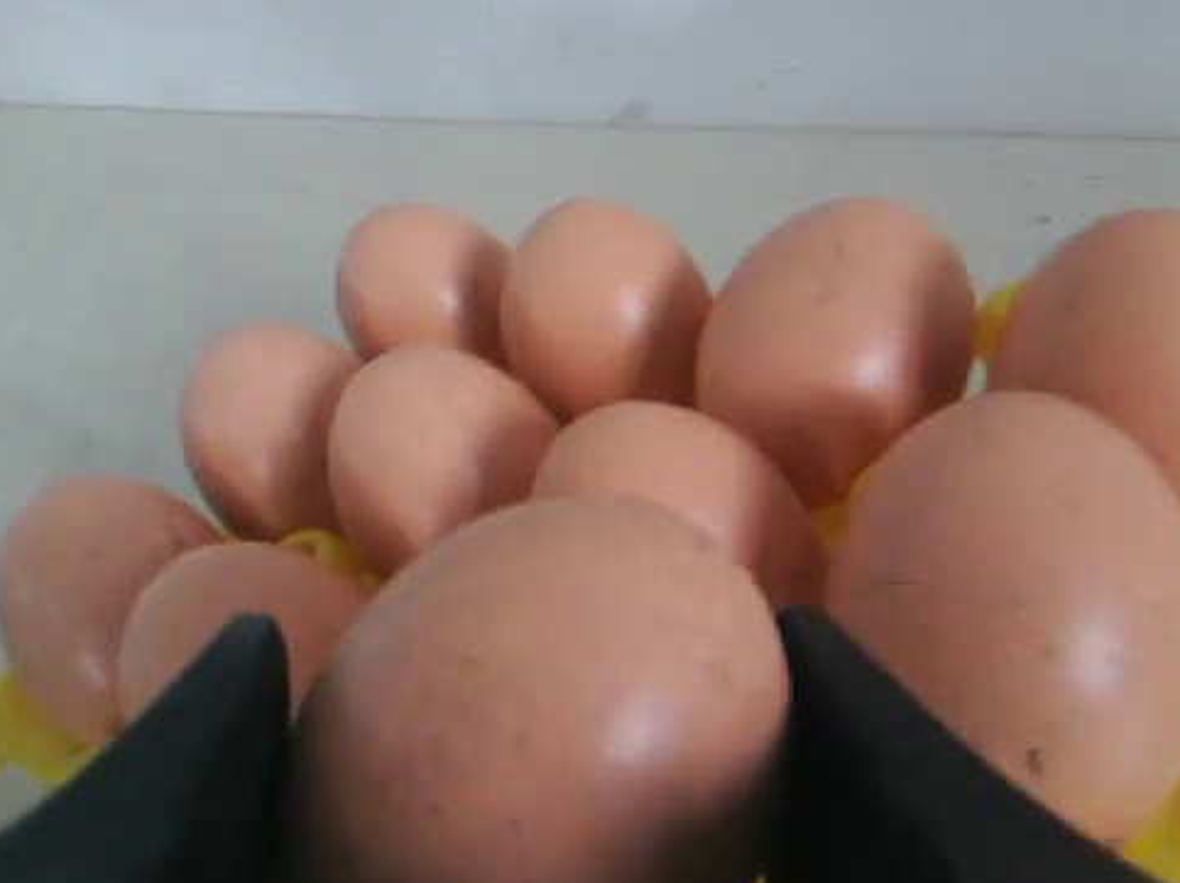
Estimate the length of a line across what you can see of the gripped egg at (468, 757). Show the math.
Physical size ≈ 3.9 cm
Edges: (297, 757), (777, 757)
Size in pixels = 777 − 297 = 480 px
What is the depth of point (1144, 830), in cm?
12.7
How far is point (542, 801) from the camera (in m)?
0.088
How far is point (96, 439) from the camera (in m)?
0.400
